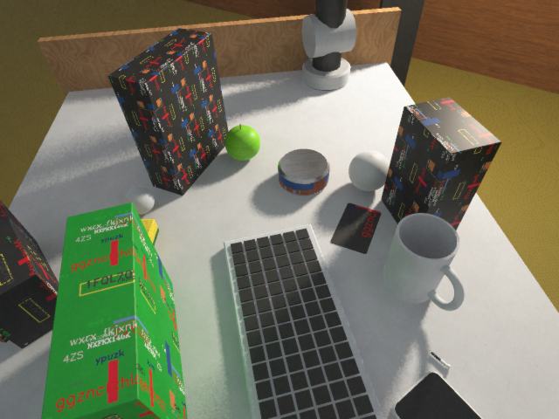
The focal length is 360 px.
Q1. The box seen at (437, 161) — depth (millimetres)? Tell me briefly.
A1. Approximately 415 millimetres.

Q2. Tell which is farther away: the spot at (203, 352) or the can seen at (303, 172). Tell me briefly.
A2. The can seen at (303, 172), by depth.

Q3. How do the card seen at (356, 228) and the spot at (202, 332) compare, which is closer to the camera? Answer in a sentence.
A3. The spot at (202, 332) is the nearer one.

Q4. Does the spot at (48, 296) appear deeper in the image than the spot at (543, 130)?
A4. No.

Q5. How far is the spot at (69, 354) from me, looking through this camera (millimetres)? Tell me briefly.
A5. Maybe 267 millimetres.

Q6. Distance from camera to the spot at (72, 68): does it exceed 2000 millimetres?
A6. No.

